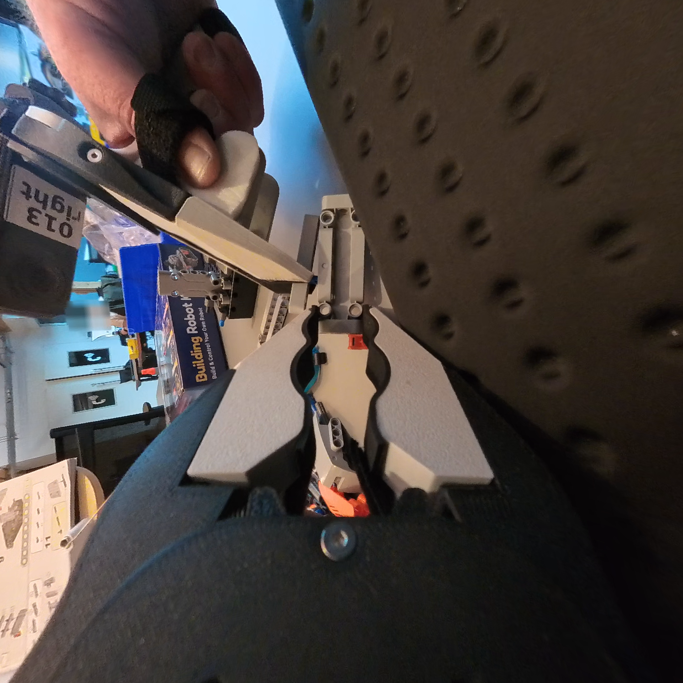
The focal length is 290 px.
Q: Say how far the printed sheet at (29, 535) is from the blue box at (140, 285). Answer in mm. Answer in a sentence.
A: The blue box at (140, 285) lies at a distance from the printed sheet at (29, 535) of about 346 mm.
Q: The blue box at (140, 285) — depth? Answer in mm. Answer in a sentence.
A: Seen from the camera, the blue box at (140, 285) lies at a depth of 475 mm.
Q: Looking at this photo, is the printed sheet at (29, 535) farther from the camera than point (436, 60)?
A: Yes.
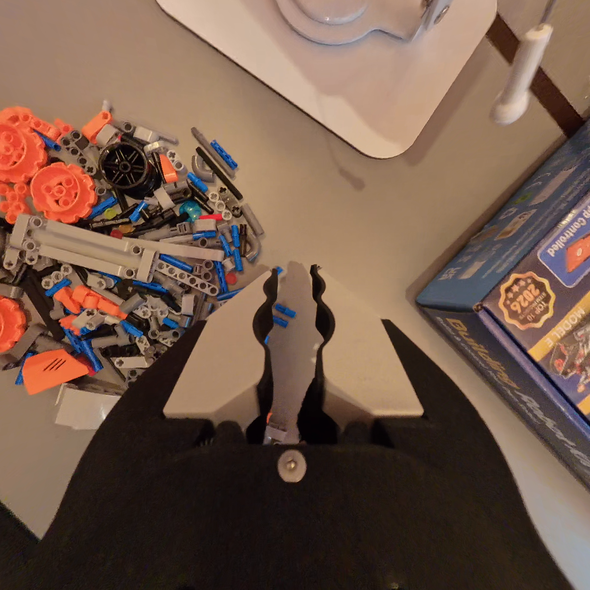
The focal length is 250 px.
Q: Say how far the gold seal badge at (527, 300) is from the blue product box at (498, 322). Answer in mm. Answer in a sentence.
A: The blue product box at (498, 322) lies at a distance from the gold seal badge at (527, 300) of about 19 mm.
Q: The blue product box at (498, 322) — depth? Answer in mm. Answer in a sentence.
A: Seen from the camera, the blue product box at (498, 322) lies at a depth of 135 mm.
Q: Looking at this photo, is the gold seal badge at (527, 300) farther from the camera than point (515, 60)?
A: Yes.
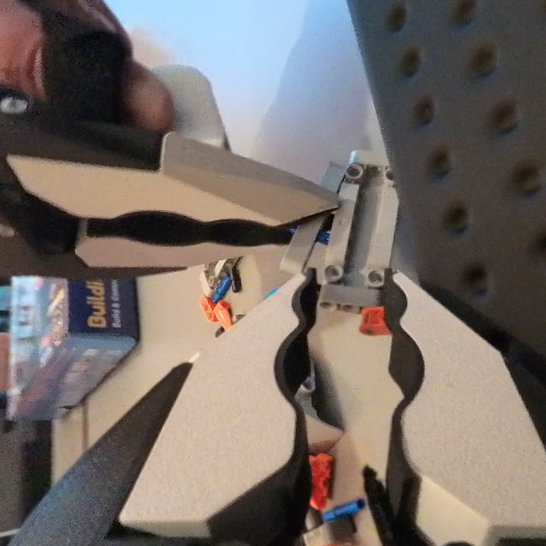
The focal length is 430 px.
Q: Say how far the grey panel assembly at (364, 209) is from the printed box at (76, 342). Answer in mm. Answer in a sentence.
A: The printed box at (76, 342) lies at a distance from the grey panel assembly at (364, 209) of about 315 mm.
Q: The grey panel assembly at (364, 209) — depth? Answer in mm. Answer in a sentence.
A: Seen from the camera, the grey panel assembly at (364, 209) lies at a depth of 170 mm.
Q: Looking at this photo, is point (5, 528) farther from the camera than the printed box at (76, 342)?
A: Yes.
